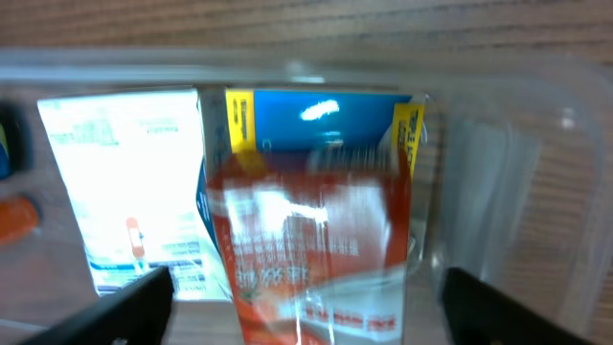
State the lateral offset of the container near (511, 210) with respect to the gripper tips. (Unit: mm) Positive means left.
-110
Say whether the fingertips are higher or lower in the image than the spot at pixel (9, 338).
higher
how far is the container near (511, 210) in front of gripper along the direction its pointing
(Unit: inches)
2.7
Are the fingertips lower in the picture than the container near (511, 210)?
yes
